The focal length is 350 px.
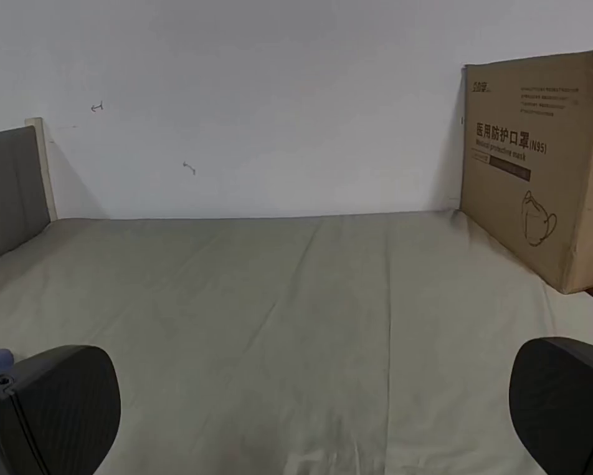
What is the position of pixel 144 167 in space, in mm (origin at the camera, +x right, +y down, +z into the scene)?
(-518, -219, 1118)

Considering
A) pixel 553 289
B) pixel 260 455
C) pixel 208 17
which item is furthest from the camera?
pixel 208 17

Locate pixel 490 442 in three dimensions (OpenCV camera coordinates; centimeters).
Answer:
(22.5, 26.1, 34.9)

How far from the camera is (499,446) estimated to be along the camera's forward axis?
1.114 feet

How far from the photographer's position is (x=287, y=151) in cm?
108.8

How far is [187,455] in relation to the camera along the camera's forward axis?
368 mm

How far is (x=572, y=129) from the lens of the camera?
536 mm

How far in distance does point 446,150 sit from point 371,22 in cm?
48.8

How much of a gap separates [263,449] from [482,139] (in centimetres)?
97.4

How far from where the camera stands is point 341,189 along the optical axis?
113.1cm

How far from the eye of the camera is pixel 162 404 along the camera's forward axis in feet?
1.45

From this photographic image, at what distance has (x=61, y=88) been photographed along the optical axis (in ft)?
3.31

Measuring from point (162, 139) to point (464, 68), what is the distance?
1.02 metres

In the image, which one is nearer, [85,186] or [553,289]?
[553,289]

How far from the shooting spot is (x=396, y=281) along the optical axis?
73.5cm

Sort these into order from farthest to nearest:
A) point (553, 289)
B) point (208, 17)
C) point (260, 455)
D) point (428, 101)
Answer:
point (428, 101) > point (208, 17) > point (553, 289) > point (260, 455)

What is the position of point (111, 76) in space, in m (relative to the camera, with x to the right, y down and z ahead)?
(-0.632, -0.506, 0.999)

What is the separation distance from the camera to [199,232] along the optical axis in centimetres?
103.9

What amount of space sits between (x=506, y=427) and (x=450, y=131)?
947 mm

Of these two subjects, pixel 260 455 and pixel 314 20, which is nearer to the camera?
pixel 260 455

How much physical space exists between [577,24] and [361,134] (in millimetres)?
954

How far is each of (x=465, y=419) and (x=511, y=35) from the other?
1149 millimetres

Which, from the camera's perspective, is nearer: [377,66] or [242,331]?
[242,331]
